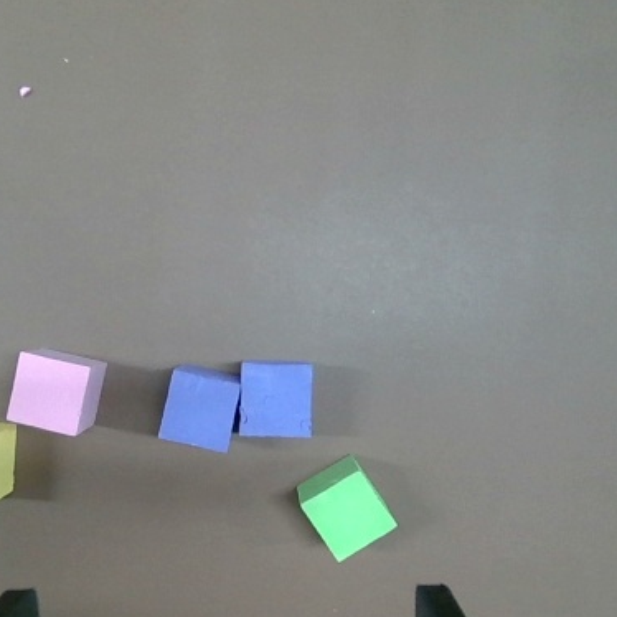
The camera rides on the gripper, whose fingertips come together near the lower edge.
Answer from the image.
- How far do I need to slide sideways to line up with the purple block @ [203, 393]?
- Left: 4.1 centimetres.
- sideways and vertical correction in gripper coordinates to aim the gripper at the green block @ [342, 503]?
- Right: 7.4 centimetres; down: 10.1 centimetres.
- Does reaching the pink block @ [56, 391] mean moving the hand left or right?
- Left.
